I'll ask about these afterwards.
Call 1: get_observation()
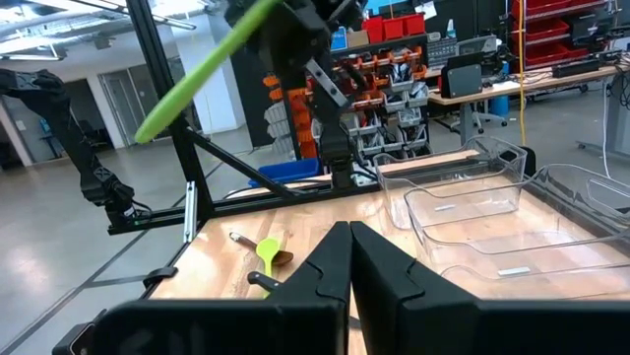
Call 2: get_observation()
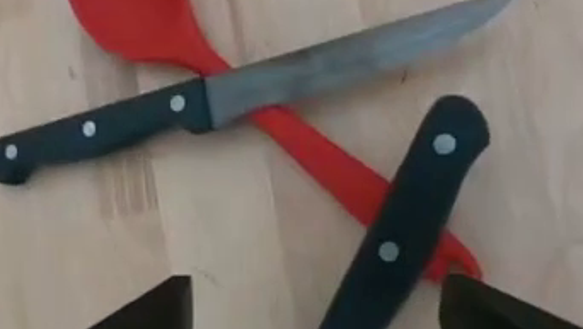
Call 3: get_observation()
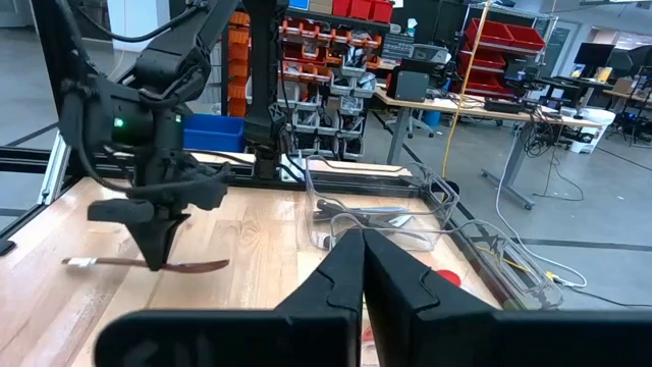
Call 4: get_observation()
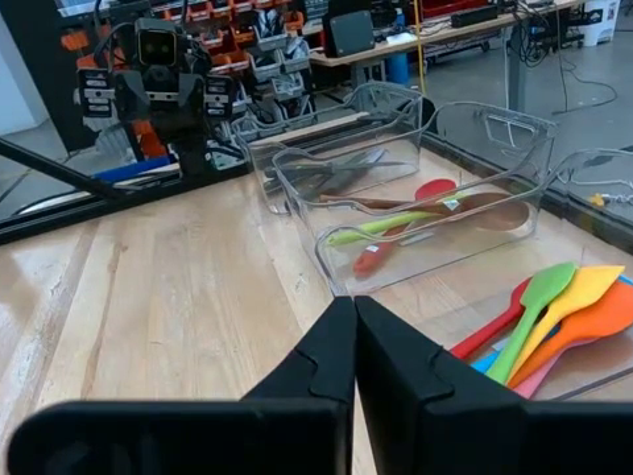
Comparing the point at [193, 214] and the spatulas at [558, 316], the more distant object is the point at [193, 214].
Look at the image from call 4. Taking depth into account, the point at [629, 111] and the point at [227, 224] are 3.39 m apart.
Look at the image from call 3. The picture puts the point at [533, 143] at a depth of 2.87 m.
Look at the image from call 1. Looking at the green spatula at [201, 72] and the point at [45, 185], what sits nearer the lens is the green spatula at [201, 72].
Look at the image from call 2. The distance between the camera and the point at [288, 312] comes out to 0.20 m.
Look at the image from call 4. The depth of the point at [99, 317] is 0.45 m.
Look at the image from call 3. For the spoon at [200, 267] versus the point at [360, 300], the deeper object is the spoon at [200, 267].
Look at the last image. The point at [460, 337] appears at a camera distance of 0.34 m.
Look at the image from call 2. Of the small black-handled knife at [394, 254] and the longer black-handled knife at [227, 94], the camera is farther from the longer black-handled knife.
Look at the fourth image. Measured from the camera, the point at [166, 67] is 0.53 m away.
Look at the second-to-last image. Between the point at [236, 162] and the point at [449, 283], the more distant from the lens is the point at [236, 162].
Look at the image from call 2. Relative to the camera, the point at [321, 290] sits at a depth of 0.20 m.
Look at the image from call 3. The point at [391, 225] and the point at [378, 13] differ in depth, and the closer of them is the point at [391, 225].
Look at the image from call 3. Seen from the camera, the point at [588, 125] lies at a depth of 2.60 m.
